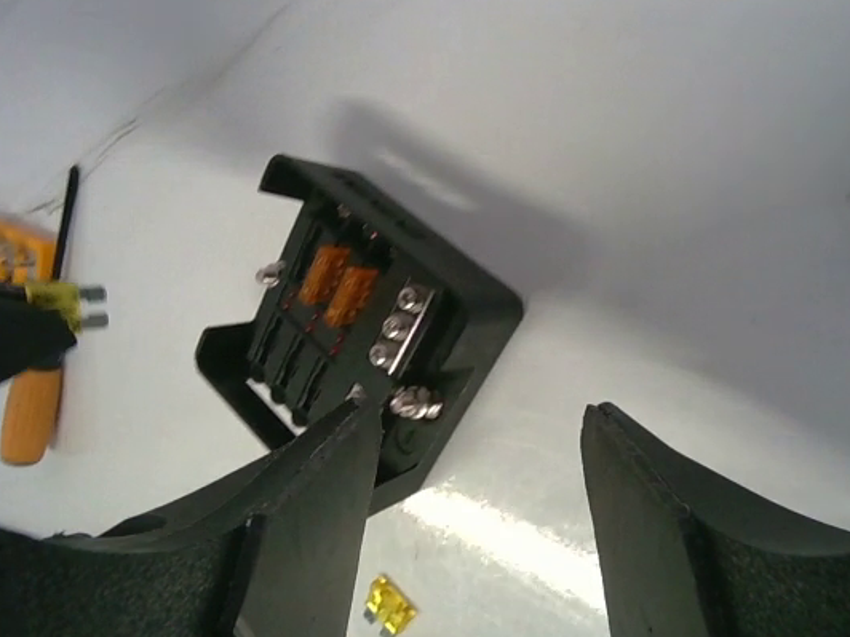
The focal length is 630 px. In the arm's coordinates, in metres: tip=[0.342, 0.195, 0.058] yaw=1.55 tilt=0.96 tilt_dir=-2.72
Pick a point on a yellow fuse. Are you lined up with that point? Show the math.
Yellow fuse: at (389, 605)
Spot straight below the gripper: (551, 392)
Offset right in the image: about -0.065 m
Offset up in the image: about -0.082 m
Image right, in the arm's axes = (cos(yaw), sin(yaw)) = (cos(1.55), sin(1.55)) = (0.021, 1.000)
Image up, in the arm's axes = (-sin(yaw), cos(yaw)) = (-1.000, 0.021)
Move = offset right * image right + offset up * image up = -0.065 * (0.021, 1.000) + (-0.082) * (-1.000, 0.021) = (0.081, -0.067) m
New position = tip + move = (0.342, 0.195) + (0.081, -0.067) = (0.423, 0.128) m
Distance to move = sqrt(0.081^2 + (-0.067)^2) = 0.105 m
Lined up (within 0.02 m)? 0.105 >= 0.02, so no
